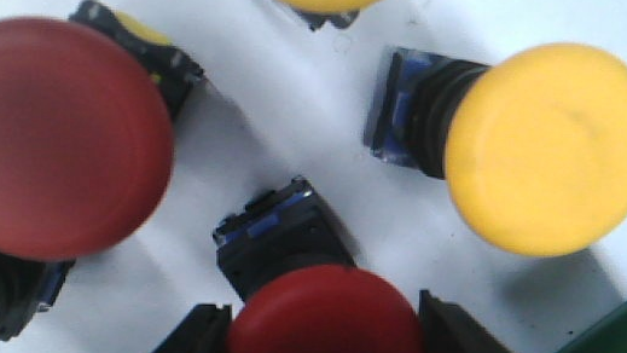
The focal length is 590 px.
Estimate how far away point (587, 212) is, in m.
0.11
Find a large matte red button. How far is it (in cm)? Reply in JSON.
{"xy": [53, 140], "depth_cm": 9.2}
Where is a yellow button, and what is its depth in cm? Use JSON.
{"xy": [551, 150], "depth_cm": 10.4}
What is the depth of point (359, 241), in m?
0.18
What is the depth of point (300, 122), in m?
0.17
